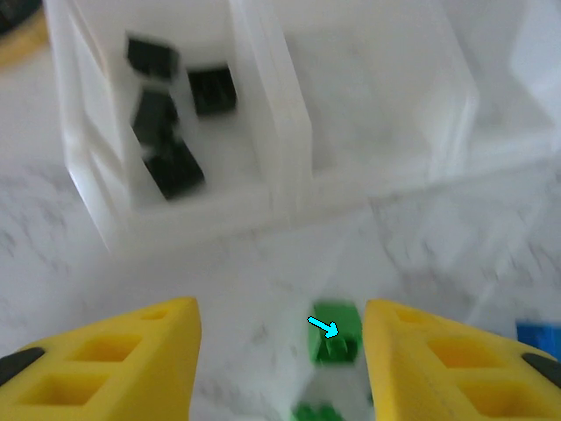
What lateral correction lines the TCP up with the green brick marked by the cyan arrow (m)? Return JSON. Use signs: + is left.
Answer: {"left_m": -0.034}
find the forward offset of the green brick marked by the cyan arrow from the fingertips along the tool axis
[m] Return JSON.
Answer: {"answer_m": 0.085}
